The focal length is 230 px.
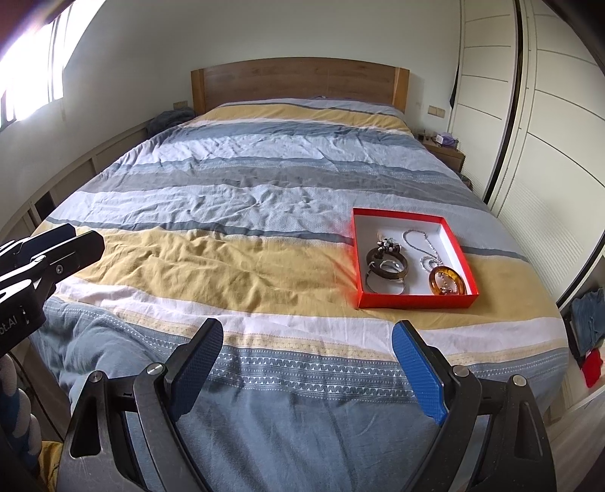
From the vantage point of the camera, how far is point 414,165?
78.2cm

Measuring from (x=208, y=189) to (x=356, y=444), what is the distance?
24.54 inches

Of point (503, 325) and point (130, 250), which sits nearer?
point (503, 325)

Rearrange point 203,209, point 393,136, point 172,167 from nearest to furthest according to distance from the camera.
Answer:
1. point 203,209
2. point 172,167
3. point 393,136

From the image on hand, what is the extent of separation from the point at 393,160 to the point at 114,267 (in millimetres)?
947

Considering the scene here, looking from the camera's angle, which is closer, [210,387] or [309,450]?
[309,450]

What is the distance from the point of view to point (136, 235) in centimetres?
42.5

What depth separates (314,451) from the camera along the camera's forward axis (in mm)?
169

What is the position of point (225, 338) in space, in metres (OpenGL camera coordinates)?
(-0.104, -0.101, -0.269)

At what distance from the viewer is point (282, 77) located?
1.457 m

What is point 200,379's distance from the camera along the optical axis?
80 mm

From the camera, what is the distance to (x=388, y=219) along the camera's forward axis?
45.2 centimetres

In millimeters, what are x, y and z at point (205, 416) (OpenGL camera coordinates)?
(-109, -169, -188)

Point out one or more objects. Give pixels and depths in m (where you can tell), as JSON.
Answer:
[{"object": "wooden headboard", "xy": [299, 81], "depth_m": 1.482}, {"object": "dark brown bangle", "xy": [390, 267]}, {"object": "bed", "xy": [235, 212], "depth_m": 0.493}, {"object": "silver bangle", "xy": [386, 288]}, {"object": "small nightstand", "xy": [444, 151], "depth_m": 1.472}, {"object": "silver chain necklace", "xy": [418, 238]}]

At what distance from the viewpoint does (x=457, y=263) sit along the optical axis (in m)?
0.371

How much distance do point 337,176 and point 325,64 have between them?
4.912 ft

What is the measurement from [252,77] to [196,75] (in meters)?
0.541

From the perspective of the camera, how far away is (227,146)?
88.3 cm
